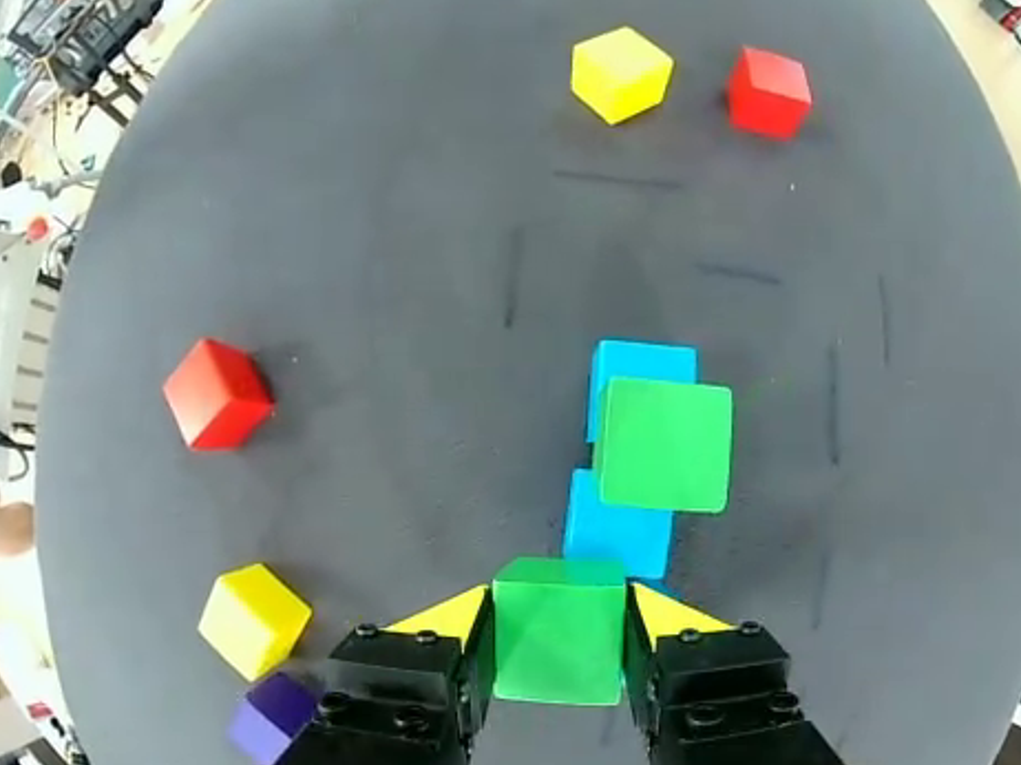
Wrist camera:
[request] Width across the placed green cube, please. No need to be exact. Write numbers in words.
[reply] Thirty-one millimetres.
